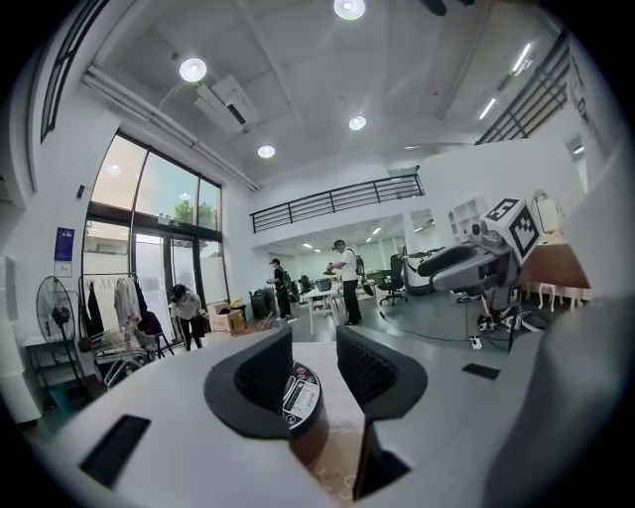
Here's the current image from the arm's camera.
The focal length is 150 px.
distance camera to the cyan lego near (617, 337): Can't see any cyan lego.
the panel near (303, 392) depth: 0.24 m.
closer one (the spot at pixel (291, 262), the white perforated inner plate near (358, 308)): Not found.
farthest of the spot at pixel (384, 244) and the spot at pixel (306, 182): The spot at pixel (384, 244).
